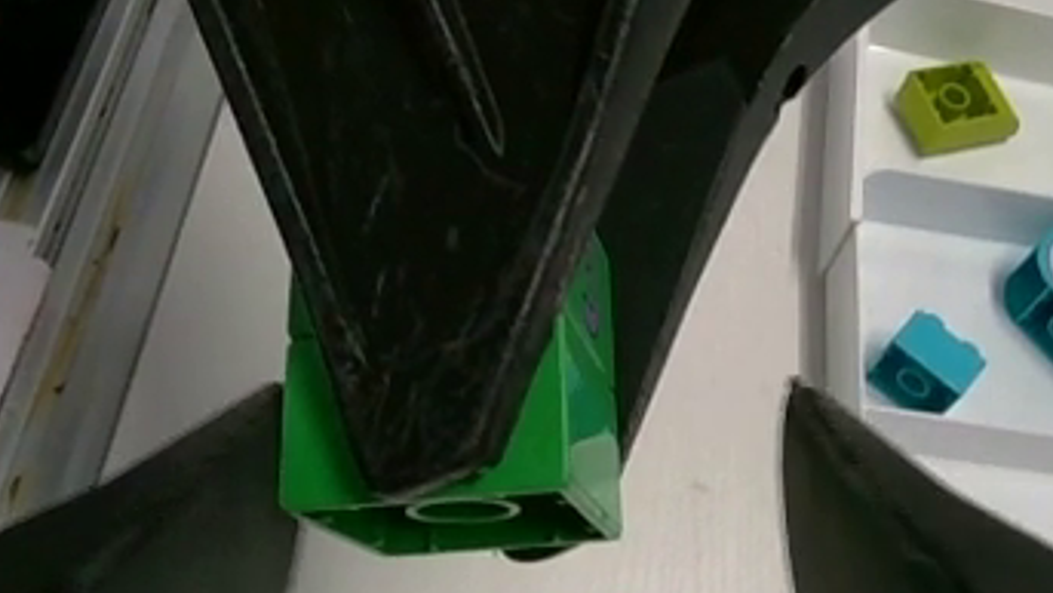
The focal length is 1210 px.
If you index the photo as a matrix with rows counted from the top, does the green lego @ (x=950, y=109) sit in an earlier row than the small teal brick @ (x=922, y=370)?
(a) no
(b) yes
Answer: (b) yes
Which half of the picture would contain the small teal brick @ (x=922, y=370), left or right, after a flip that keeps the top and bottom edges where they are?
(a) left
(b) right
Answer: (a) left
